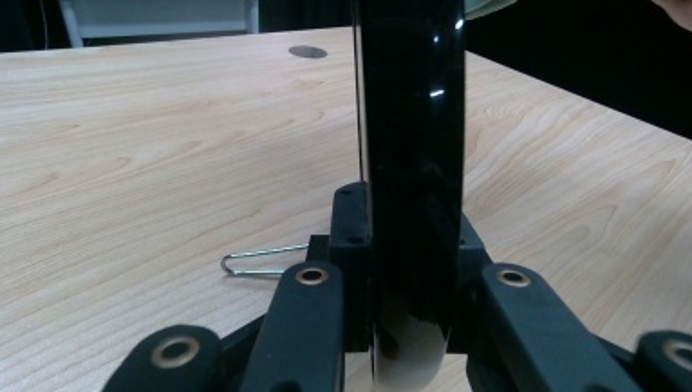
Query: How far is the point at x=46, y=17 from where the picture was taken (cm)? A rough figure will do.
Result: I'd say 143 cm.
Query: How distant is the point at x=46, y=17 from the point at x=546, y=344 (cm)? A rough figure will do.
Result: Around 190 cm.
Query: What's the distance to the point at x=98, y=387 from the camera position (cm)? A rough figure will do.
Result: That's 15 cm.
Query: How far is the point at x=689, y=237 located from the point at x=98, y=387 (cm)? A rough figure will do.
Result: Approximately 37 cm.
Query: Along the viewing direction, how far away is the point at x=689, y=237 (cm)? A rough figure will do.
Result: Close to 28 cm.
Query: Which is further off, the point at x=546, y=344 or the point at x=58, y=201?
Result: The more distant is the point at x=58, y=201.
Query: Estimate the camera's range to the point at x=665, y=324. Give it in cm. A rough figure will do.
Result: About 21 cm.
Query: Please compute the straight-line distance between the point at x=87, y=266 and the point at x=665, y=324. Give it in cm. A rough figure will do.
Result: 30 cm or so.
